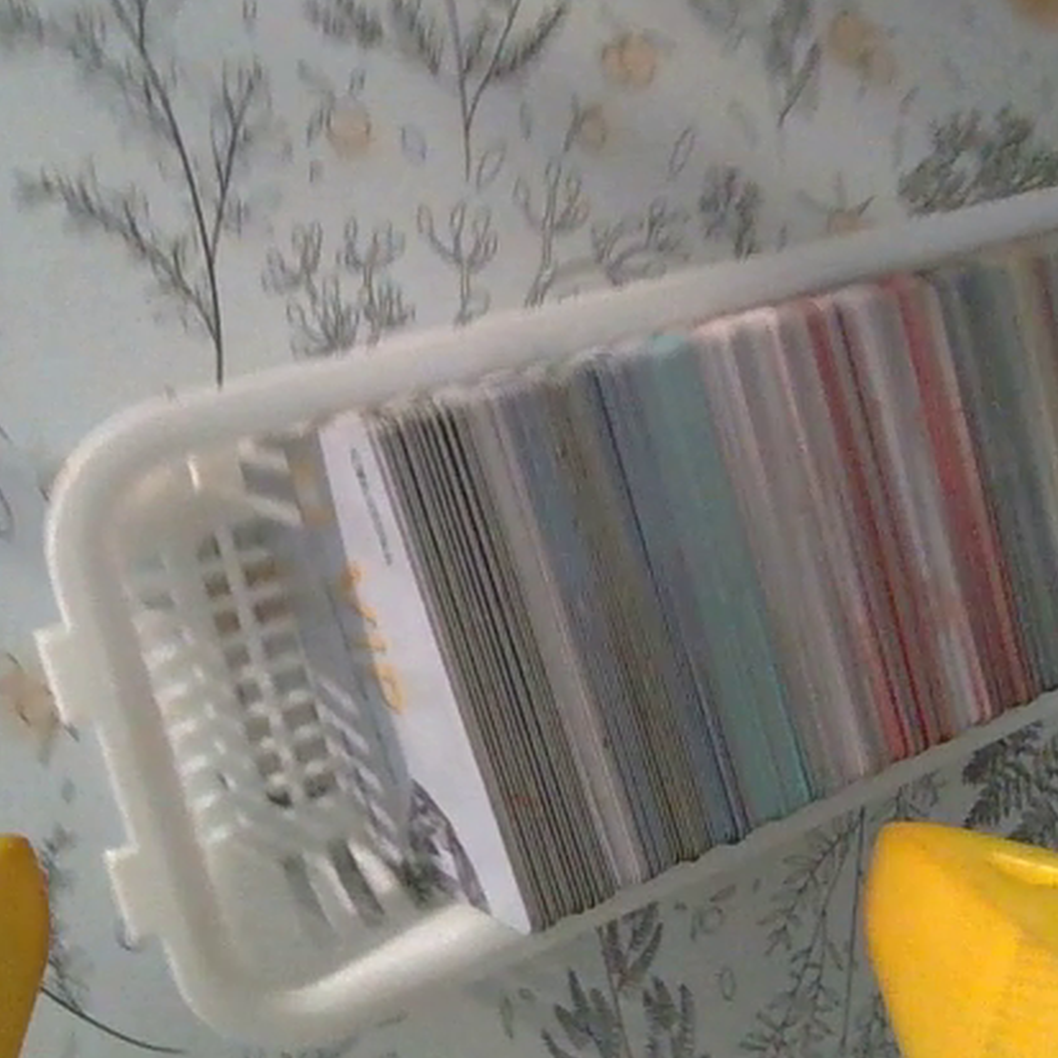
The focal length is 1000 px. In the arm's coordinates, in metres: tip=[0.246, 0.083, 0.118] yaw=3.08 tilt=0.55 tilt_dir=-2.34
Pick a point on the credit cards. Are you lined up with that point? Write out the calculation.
Credit cards: at (721, 577)
Going straight down, the gripper lands at: (249, 672)
Offset right in the image ≈ 0.067 m
Offset up in the image ≈ 0.019 m
Image right, in the arm's axes = (cos(yaw), sin(yaw)) = (cos(3.08), sin(3.08)) = (-0.998, 0.062)
Image up, in the arm's axes = (-sin(yaw), cos(yaw)) = (-0.062, -0.998)
Move = offset right × image right + offset up × image up = 0.067 × (-0.998, 0.062) + 0.019 × (-0.062, -0.998) = (-0.068, -0.015) m
New position = tip + move = (0.246, 0.083) + (-0.068, -0.015) = (0.178, 0.068) m
Distance to move = √((-0.068)² + (-0.015)²) = 0.070 m
Lined up (within 0.02 m)? 0.070 ≥ 0.02, so no
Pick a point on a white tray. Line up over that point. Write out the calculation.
White tray: at (106, 552)
Going straight down, the gripper lands at: (249, 672)
Offset right in the image ≈ -0.028 m
Offset up in the image ≈ 0.026 m
Image right, in the arm's axes = (cos(yaw), sin(yaw)) = (cos(3.08), sin(3.08)) = (-0.998, 0.062)
Image up, in the arm's axes = (-sin(yaw), cos(yaw)) = (-0.062, -0.998)
Move = offset right × image right + offset up × image up = -0.028 × (-0.998, 0.062) + 0.026 × (-0.062, -0.998) = (0.026, -0.028) m
New position = tip + move = (0.246, 0.083) + (0.026, -0.028) = (0.272, 0.055) m
Distance to move = √(0.026² + (-0.028)²) = 0.038 m
Lined up to begin with (within 0.02 m)? 0.038 ≥ 0.02, so no
